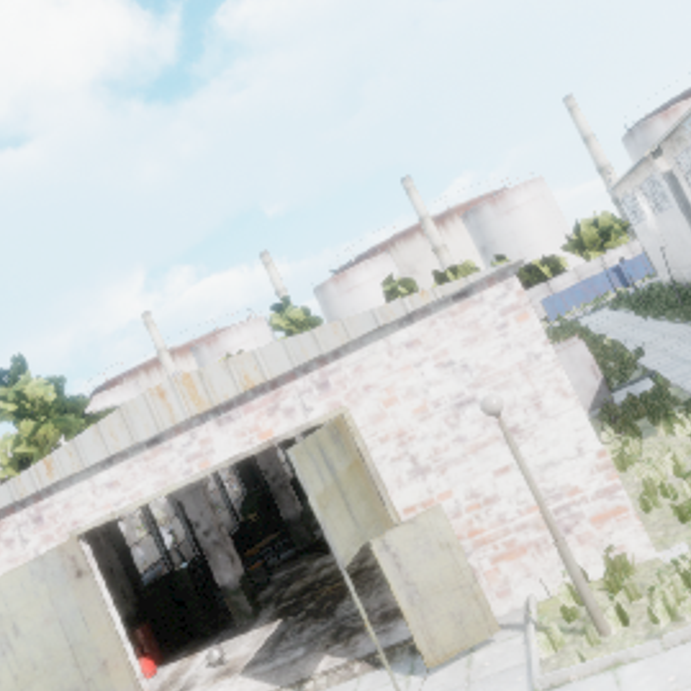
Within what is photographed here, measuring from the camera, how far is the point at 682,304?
4116cm

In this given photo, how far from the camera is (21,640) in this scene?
44.5ft

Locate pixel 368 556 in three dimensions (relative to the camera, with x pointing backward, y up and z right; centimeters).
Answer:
(-2134, -525, 50)

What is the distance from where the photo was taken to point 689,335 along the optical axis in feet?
109

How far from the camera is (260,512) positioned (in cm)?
2950

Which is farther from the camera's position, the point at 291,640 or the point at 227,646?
the point at 227,646

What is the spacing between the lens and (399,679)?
13113 millimetres

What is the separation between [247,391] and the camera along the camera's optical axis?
14297mm

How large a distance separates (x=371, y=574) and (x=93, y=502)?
726cm

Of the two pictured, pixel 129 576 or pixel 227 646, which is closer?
pixel 227 646

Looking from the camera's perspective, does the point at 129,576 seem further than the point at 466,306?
Yes

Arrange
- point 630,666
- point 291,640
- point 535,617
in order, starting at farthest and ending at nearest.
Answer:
point 291,640, point 535,617, point 630,666

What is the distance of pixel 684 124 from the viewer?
3620cm

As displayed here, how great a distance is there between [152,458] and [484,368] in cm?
604

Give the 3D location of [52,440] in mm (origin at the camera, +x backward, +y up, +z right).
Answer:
(-28232, -3217, -10211)

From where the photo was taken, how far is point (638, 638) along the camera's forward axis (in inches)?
431

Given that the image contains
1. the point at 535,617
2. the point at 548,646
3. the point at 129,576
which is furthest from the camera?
the point at 129,576

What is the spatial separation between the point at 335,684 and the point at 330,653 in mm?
1324

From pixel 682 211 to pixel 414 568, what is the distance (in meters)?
37.5

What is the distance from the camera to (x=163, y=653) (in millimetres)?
21200

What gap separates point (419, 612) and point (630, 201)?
164 ft

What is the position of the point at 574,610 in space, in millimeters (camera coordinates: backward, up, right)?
(-12294, -3735, 3218)

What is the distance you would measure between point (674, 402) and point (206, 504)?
12.4 metres
